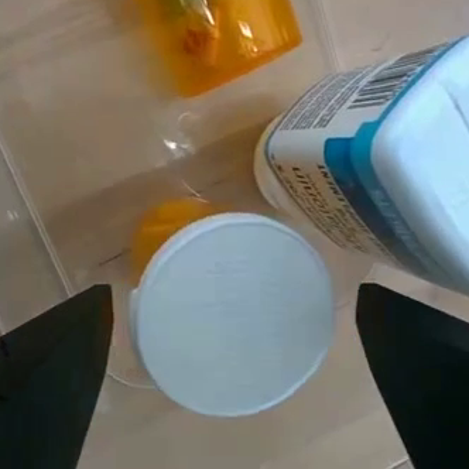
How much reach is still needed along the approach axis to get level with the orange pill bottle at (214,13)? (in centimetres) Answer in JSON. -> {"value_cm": 4.3}
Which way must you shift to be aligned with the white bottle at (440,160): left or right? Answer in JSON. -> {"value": "right"}
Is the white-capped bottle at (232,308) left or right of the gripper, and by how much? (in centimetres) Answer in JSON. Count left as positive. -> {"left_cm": 0.2}
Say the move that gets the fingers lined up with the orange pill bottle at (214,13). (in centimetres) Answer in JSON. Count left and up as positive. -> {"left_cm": 0.5, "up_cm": 6.6}
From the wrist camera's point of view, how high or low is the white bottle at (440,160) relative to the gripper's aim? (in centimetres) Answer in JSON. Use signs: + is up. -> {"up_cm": 3.6}
